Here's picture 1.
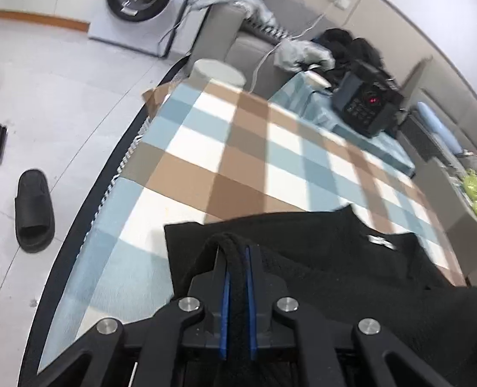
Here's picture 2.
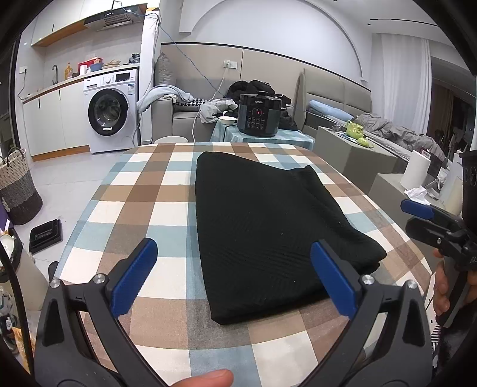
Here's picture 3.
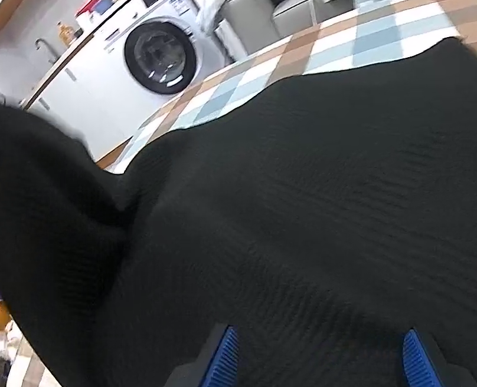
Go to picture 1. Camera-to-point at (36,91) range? 102.9cm.
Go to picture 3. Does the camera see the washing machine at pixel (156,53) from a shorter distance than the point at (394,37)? No.
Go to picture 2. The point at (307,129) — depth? 254.4cm.
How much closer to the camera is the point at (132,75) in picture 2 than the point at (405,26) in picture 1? 69.4cm.
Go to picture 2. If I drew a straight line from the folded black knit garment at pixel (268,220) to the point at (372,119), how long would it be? 271.9cm.
